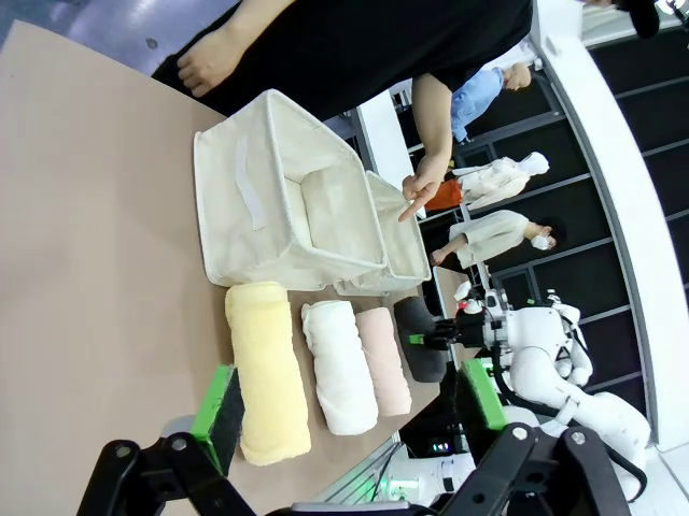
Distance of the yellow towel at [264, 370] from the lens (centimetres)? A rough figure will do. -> 42 centimetres
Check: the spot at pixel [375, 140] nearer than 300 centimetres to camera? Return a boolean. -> true
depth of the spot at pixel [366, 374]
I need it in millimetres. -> 587 millimetres
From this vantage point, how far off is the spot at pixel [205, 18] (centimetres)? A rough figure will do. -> 193 centimetres
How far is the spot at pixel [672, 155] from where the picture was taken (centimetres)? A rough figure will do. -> 321 centimetres
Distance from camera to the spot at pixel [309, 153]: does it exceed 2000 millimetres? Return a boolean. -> false
